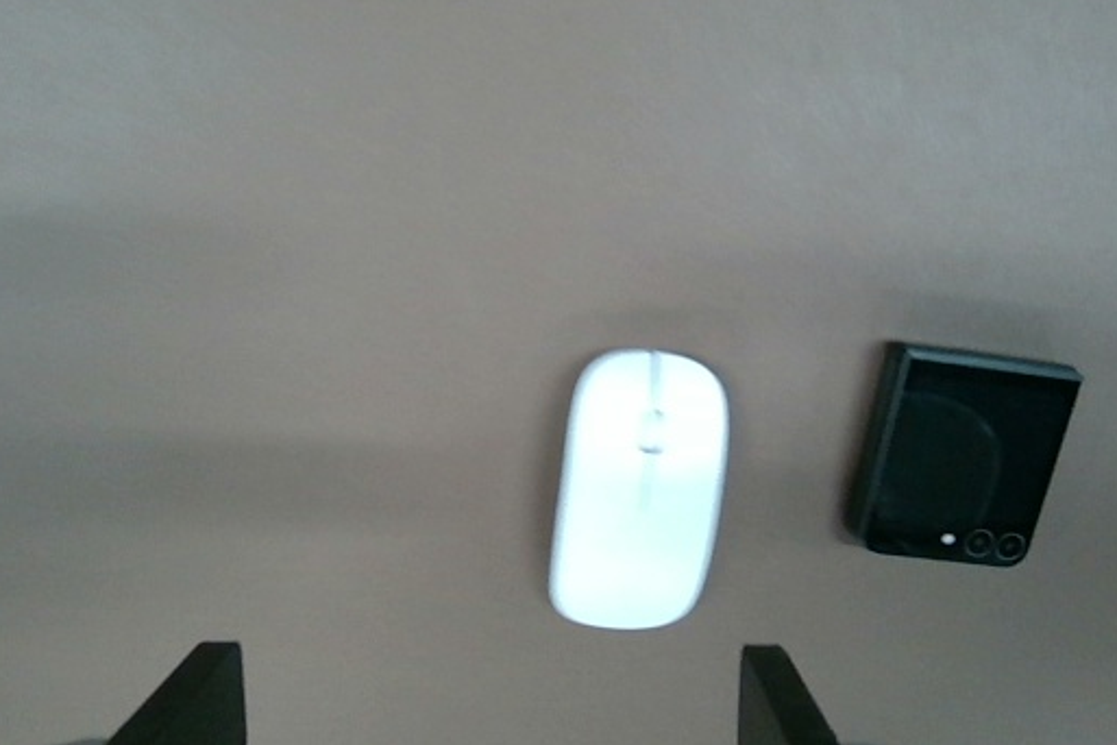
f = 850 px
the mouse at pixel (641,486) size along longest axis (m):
0.11
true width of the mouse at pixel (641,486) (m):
0.06
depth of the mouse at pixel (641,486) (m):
0.30
